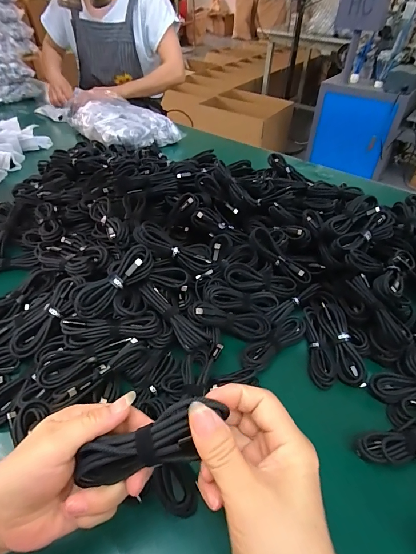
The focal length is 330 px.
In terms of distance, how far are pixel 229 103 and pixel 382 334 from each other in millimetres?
2357

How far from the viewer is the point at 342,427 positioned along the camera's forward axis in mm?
393

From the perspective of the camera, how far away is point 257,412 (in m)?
0.208

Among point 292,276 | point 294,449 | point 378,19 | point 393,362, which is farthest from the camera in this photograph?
point 378,19

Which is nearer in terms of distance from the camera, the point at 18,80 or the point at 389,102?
the point at 18,80

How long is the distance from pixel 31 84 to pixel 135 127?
60.0 cm

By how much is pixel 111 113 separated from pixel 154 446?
0.891 m

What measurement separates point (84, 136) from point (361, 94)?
1.606 meters

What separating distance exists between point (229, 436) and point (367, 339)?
11.82 inches

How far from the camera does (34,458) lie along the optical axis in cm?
20.5

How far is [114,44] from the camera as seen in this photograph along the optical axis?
1066 mm

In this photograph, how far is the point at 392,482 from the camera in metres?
0.342

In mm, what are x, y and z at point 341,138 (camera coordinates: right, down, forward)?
(826, -858, 2020)

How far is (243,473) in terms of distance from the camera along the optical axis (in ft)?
0.572

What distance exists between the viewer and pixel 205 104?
2.338 metres

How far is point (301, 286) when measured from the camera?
483 millimetres

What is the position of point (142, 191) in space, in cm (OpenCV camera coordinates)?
(-11.2, -14.6, 55.3)

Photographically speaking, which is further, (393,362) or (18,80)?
(18,80)

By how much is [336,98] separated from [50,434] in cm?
220.4

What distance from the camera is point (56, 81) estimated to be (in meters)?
1.107

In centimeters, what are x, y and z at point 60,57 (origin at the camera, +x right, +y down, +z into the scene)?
(-54.7, -81.3, 120.8)

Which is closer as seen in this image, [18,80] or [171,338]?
[171,338]

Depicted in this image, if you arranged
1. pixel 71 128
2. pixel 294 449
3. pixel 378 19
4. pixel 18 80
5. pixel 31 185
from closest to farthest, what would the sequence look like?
pixel 294 449
pixel 31 185
pixel 71 128
pixel 18 80
pixel 378 19
